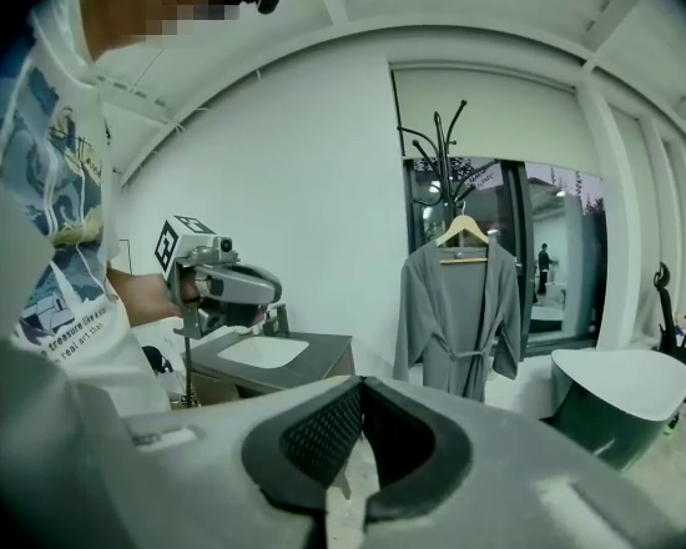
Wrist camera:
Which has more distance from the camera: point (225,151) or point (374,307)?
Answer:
Point (225,151).
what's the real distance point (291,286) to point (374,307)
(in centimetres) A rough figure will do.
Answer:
46cm.
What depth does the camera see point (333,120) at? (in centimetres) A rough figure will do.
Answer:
88cm.
